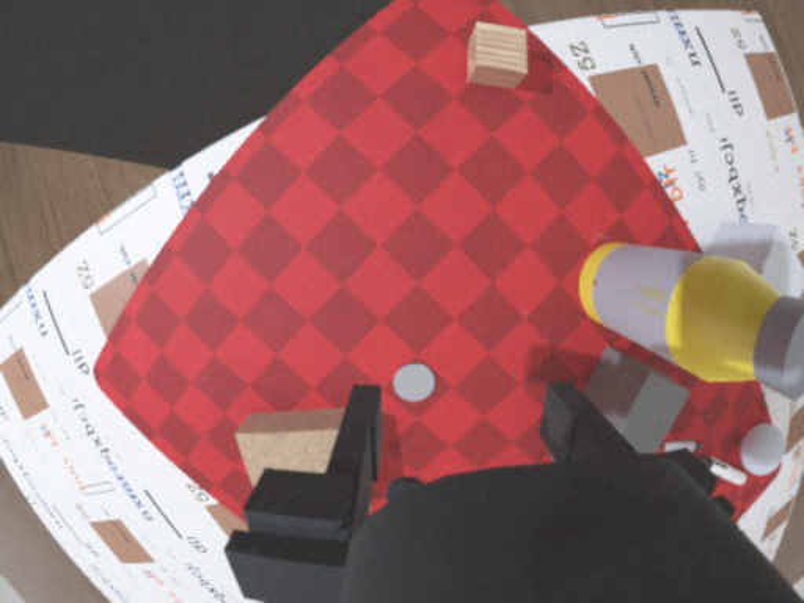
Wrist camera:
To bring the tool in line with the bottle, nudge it right.
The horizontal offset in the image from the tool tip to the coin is 1.3 cm left.
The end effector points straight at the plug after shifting 17.5 cm right and 8.6 cm down.
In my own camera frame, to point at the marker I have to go down.
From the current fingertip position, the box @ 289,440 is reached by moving 7.5 cm left, 5.1 cm down and 6.0 cm forward.
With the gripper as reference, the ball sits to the right.
